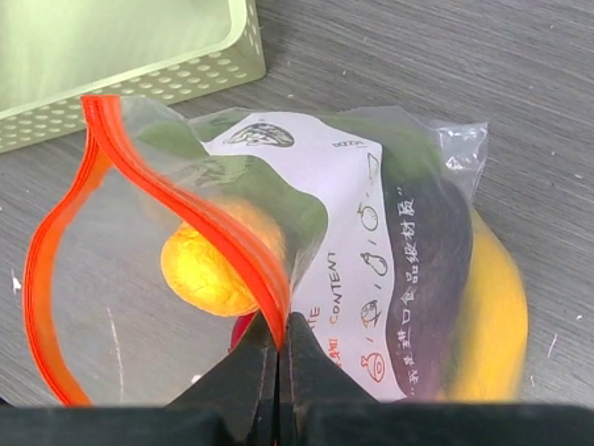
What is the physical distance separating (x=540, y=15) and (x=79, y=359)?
0.434 meters

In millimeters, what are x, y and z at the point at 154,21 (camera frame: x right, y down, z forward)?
(-114, -161, 422)

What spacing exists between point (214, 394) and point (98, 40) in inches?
16.64

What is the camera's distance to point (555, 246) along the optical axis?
0.339 meters

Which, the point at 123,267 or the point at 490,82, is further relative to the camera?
the point at 123,267

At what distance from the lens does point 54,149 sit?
444 mm

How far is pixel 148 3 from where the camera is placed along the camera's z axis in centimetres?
42.5

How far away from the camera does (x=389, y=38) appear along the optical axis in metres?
0.376

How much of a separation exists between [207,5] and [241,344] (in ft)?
1.185

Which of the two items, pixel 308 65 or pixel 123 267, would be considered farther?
pixel 123 267

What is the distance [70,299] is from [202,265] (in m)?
0.255

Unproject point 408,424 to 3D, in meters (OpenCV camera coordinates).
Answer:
(0.007, 0.013, 0.033)

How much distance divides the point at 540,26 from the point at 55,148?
0.384 meters

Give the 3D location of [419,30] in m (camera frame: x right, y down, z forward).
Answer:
(0.085, -0.133, 0.371)

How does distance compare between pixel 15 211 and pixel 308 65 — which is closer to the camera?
pixel 308 65

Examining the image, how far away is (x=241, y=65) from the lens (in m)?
0.361

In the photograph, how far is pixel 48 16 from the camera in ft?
1.477

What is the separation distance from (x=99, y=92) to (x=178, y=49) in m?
0.095

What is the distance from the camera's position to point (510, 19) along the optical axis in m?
0.355

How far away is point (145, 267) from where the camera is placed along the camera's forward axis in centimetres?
41.5

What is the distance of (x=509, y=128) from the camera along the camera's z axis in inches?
13.83

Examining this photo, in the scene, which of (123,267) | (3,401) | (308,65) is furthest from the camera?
(3,401)

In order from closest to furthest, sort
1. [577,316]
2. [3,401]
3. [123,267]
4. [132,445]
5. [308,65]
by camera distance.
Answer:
[132,445] < [577,316] < [308,65] < [123,267] < [3,401]
